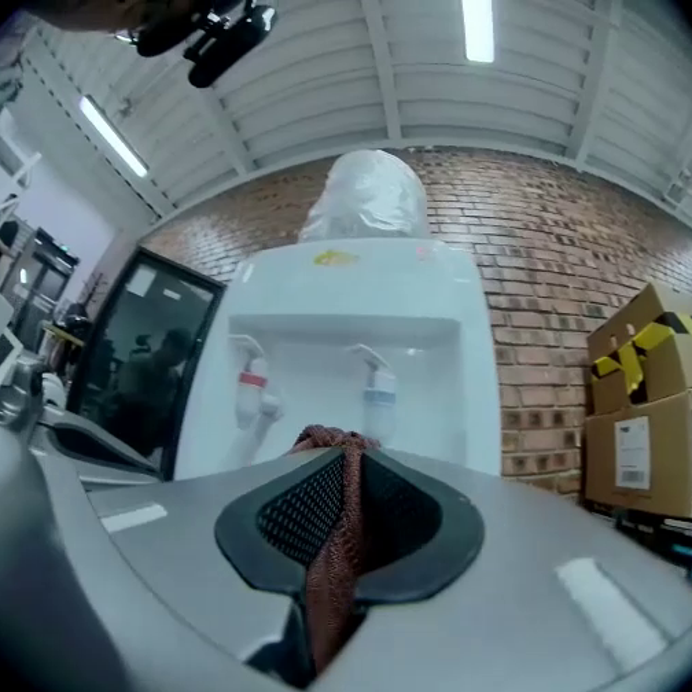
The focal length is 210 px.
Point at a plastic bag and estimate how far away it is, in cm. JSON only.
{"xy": [372, 194], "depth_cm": 32.0}
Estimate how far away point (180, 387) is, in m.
0.526
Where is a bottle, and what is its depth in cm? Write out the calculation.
Pixel: (379, 396)
Edge pixels: (363, 396), (395, 390)
Size in the image = √((395 − 363)² + (396 − 390)²) = 33 px
Physical size ≈ 2.3 cm
Depth = focal length × physical size ÷ size in the image = 210 × 2.3 ÷ 33 = 14.6 cm
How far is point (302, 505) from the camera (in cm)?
6.6
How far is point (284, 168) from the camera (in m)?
1.391
